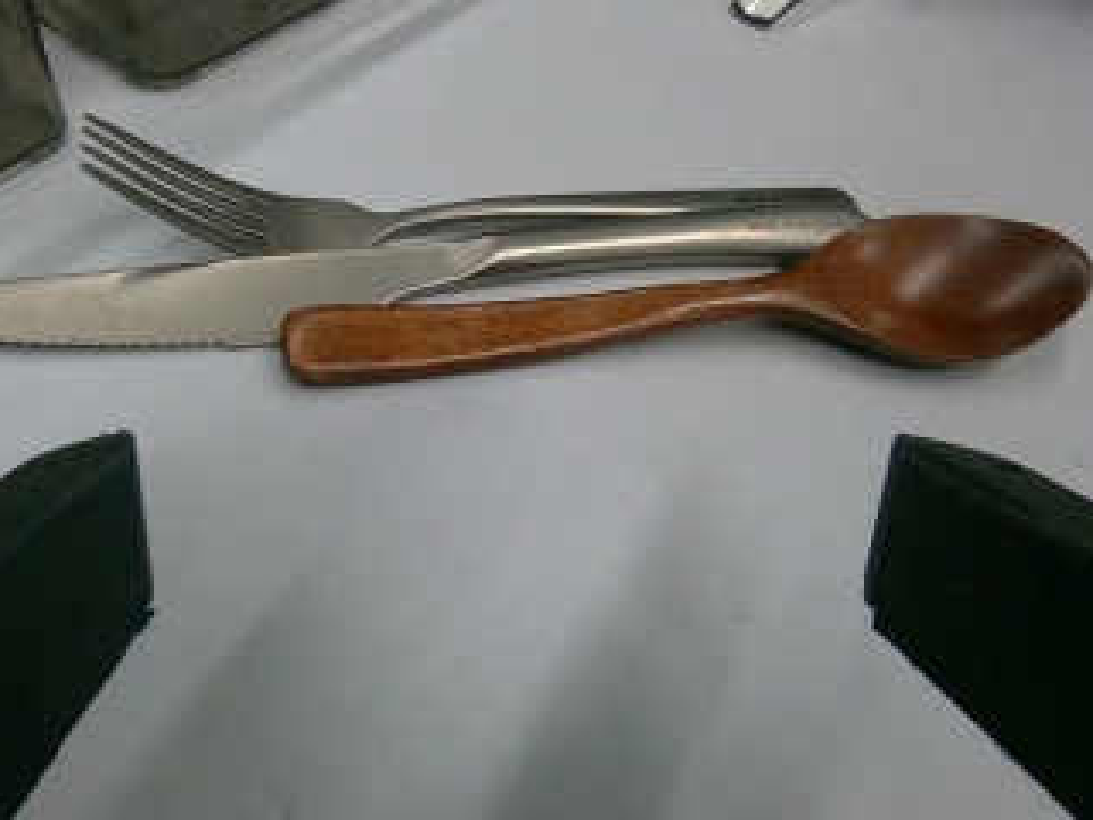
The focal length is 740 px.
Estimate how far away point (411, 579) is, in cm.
12.6
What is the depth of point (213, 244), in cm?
16.4
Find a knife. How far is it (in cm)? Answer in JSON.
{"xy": [182, 305], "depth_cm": 14.9}
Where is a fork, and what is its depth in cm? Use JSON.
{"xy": [240, 216], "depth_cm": 16.4}
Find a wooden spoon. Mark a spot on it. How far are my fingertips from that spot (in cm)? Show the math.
Where the fingertips would meet: at (503, 459), depth ≈ 11.4 cm
Wooden spoon: at (944, 288), depth ≈ 16.6 cm
Ahead = object depth − fingertip depth = 16.6 − 11.4 = 5.2 cm
Right of the fingertips ≈ 10.4 cm
Down from the fingertips ≈ -3.5 cm
Total distance = √(ahead² + right² + down²) = √(5.2² + 10.4² + (-3.5)²) = 12.1 cm
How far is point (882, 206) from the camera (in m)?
0.207
